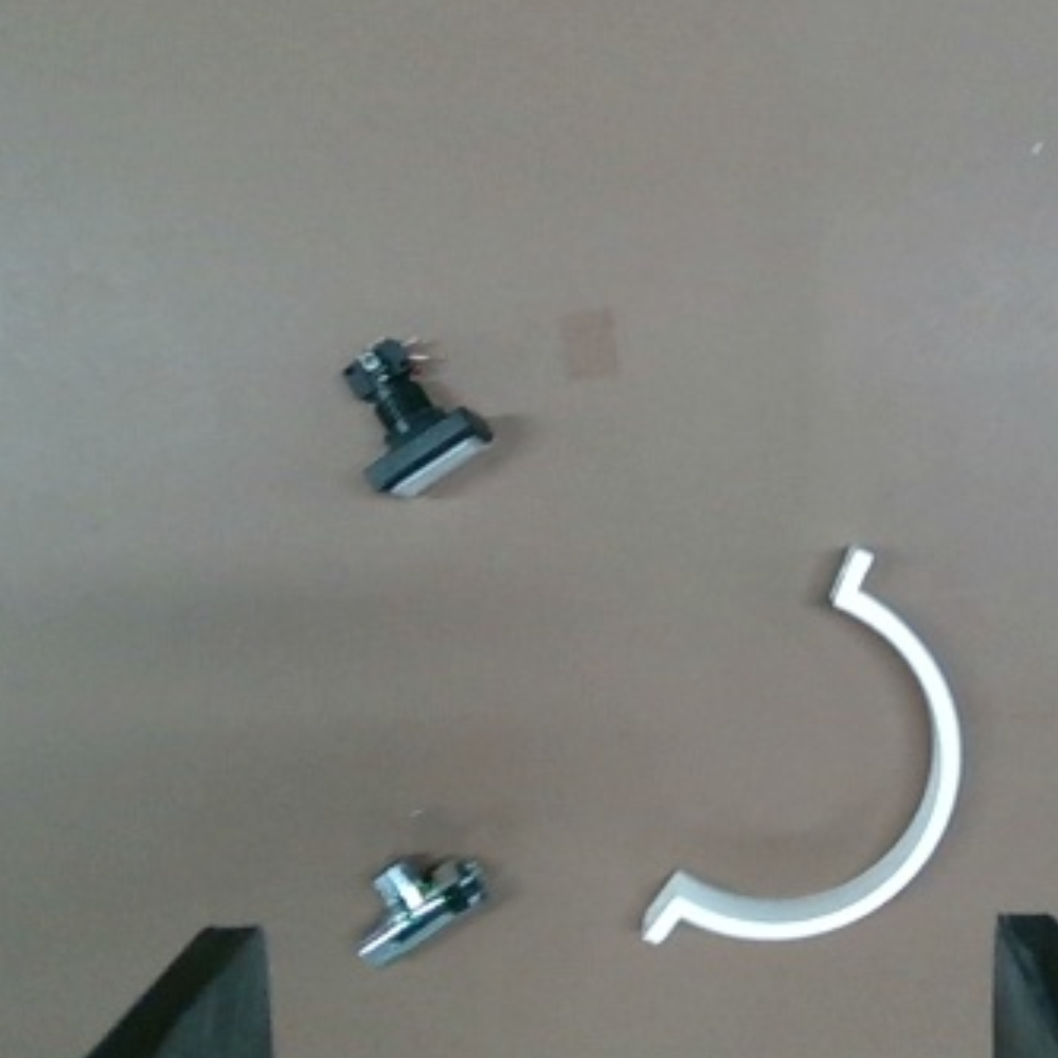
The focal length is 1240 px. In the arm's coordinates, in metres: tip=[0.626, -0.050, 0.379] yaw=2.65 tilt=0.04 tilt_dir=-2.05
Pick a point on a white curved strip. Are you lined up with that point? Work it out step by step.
White curved strip: at (687, 900)
Spot straight below the gripper: (694, 577)
Gap right in the image ≈ -0.006 m
Gap up in the image ≈ -0.144 m
Image right, in the arm's axes = (cos(yaw), sin(yaw)) = (cos(2.65), sin(2.65)) = (-0.882, 0.472)
Image up, in the arm's axes = (-sin(yaw), cos(yaw)) = (-0.472, -0.882)
Move = gap right · image right + gap up · image up = -0.006 · (-0.882, 0.472) + (-0.144) · (-0.472, -0.882) = (0.073, 0.124) m
Target = tip + move = (0.626, -0.050) + (0.073, 0.124) = (0.699, 0.074) m
Length of the move = √(0.073² + 0.124²) = 0.144 m
Lined up (within 0.02 m)? 0.144 ≥ 0.02, so no
